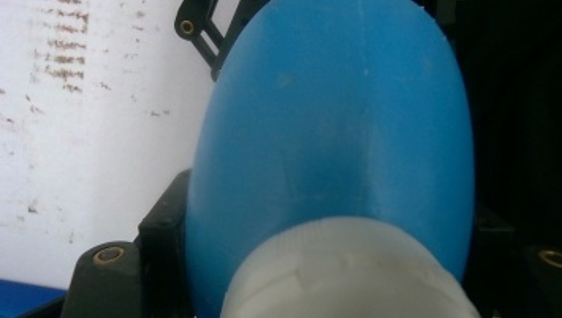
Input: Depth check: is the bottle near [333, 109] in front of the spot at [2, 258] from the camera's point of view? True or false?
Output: True
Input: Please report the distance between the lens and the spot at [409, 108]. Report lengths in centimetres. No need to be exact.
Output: 7 cm
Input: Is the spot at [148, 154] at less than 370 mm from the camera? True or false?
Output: True
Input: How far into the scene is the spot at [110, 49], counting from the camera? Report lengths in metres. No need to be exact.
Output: 0.27 m
